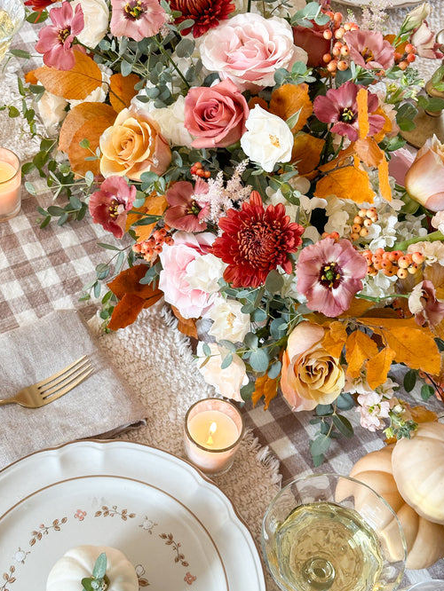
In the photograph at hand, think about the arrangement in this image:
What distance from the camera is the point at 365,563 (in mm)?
689

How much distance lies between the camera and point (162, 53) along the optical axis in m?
0.72

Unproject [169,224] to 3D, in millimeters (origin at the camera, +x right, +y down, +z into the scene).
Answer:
(-51, -69, 705)

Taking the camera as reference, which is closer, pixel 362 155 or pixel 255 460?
pixel 362 155

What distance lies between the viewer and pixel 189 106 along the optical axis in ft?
2.19

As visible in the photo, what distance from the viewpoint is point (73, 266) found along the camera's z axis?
0.95 metres

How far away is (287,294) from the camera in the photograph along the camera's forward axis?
690 mm

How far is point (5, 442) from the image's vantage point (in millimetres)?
780

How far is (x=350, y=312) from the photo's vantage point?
2.26ft

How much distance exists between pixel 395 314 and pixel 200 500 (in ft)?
0.88

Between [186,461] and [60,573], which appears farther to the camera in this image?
[186,461]

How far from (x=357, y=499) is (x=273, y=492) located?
0.41 feet

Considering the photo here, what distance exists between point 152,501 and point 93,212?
296 mm

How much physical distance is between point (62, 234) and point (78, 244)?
3 cm

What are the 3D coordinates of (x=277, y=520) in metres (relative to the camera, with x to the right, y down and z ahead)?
(0.05, 0.21, 0.69)

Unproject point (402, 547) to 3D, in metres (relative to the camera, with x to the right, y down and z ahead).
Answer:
(0.16, 0.22, 0.65)

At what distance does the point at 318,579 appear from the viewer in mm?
691

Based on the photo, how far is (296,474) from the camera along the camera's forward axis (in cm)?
82

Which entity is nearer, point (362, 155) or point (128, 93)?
point (362, 155)

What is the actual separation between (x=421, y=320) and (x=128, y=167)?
0.31 meters

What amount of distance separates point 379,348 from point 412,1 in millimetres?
678
